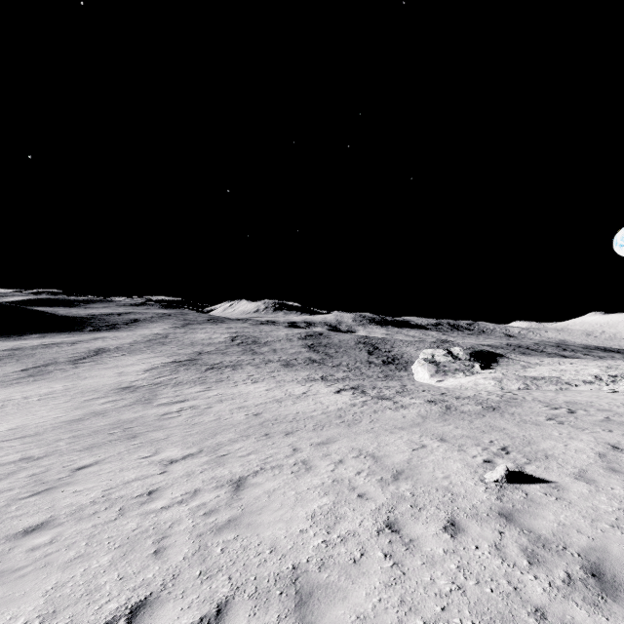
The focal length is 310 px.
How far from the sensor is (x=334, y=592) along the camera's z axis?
424cm

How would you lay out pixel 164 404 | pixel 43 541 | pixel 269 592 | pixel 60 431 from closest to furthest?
1. pixel 269 592
2. pixel 43 541
3. pixel 60 431
4. pixel 164 404

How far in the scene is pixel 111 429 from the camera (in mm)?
15359

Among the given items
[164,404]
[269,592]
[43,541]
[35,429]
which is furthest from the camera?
[164,404]

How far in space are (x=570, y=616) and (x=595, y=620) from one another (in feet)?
0.75

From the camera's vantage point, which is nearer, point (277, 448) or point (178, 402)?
point (277, 448)

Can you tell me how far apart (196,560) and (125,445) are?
9.15 metres

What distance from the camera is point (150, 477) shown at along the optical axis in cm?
888

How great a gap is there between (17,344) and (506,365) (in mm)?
95149

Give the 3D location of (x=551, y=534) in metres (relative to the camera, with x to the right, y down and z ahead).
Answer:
(3.99, 3.72, 5.20)

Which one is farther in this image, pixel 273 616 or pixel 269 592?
pixel 269 592

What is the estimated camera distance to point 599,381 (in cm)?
3033

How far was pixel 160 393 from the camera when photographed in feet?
94.8

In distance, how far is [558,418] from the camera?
13602 mm

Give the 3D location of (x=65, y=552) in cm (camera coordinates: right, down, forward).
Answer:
(-436, 426, 553)

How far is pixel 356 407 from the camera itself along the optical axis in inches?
751

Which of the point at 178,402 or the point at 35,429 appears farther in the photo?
the point at 178,402

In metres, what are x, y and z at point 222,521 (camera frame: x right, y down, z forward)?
(-1.80, 4.23, 6.31)

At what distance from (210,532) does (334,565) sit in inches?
101

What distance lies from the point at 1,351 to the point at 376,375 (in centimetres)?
7027

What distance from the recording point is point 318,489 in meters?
7.52

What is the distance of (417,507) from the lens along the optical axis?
21.0 feet

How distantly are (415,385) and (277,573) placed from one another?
108 feet
